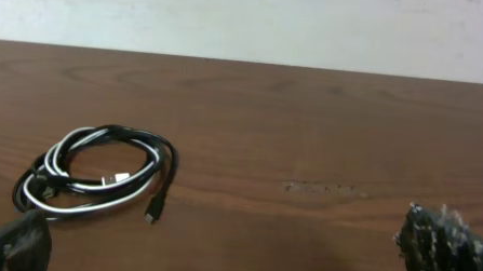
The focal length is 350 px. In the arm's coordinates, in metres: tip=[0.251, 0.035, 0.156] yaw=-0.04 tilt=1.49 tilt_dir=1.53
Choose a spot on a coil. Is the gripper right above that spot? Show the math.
Coil: at (97, 173)
Going straight down, the gripper lands: below the image
Error right in the image ~ -0.123 m
Error up in the image ~ 0.217 m
Image right, in the arm's axes = (cos(yaw), sin(yaw)) = (cos(-0.04), sin(-0.04)) = (0.999, -0.040)
Image up, in the arm's axes = (-sin(yaw), cos(yaw)) = (0.040, 0.999)
Move = error right * image right + error up * image up = -0.123 * (0.999, -0.040) + 0.217 * (0.040, 0.999) = (-0.114, 0.222) m
Goal = tip + move = (0.251, 0.035) + (-0.114, 0.222) = (0.137, 0.257) m
Length of the move = sqrt((-0.114)**2 + 0.222**2) = 0.250 m
Lined up (within 0.02 m)? 0.250 >= 0.02, so no
